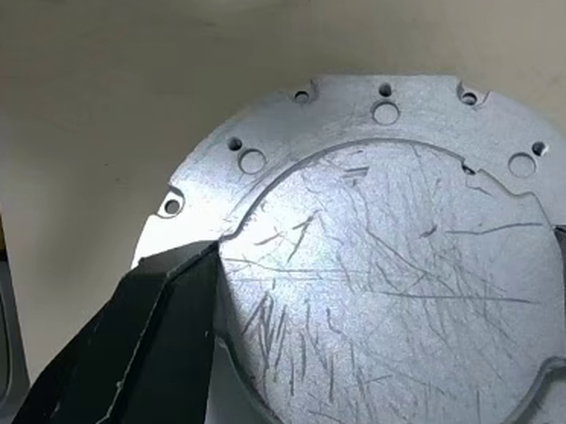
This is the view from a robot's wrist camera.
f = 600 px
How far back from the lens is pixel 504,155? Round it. 10 centimetres
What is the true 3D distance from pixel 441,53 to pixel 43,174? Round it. 11 centimetres
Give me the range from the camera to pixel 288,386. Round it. 9 centimetres
